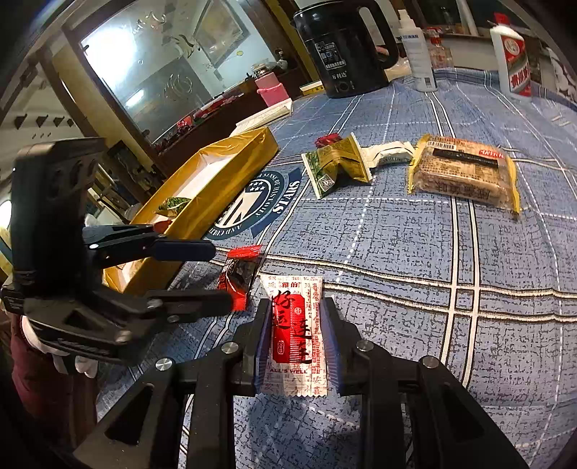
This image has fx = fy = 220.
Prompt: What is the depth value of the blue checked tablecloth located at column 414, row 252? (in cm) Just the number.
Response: 12.5

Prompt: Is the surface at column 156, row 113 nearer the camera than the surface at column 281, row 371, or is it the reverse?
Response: surface at column 281, row 371

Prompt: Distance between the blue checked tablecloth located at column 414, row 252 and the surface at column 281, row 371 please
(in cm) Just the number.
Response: 10.4

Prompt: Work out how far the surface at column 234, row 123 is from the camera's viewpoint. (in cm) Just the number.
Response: 126.7

